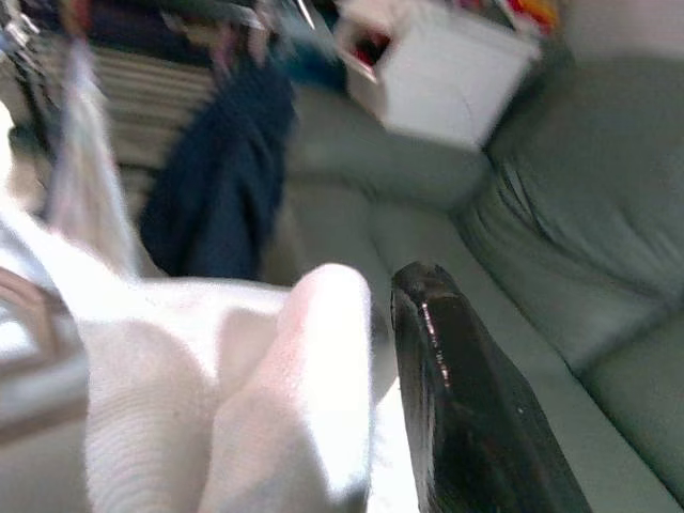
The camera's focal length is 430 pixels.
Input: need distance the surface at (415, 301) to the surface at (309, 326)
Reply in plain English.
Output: It comes to 1.9 cm.
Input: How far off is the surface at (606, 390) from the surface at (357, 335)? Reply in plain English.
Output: Around 88.1 cm, point to point.
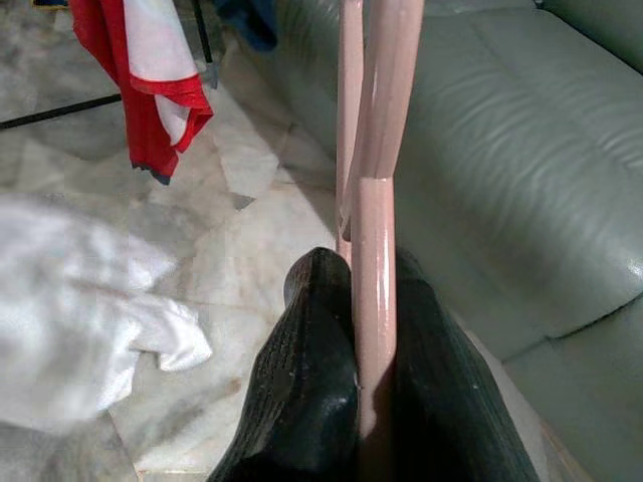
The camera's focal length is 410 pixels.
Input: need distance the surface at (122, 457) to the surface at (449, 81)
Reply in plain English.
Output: It comes to 76.4 cm.
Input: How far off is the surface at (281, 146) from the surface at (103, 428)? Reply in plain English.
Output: Around 69.6 cm, point to point.
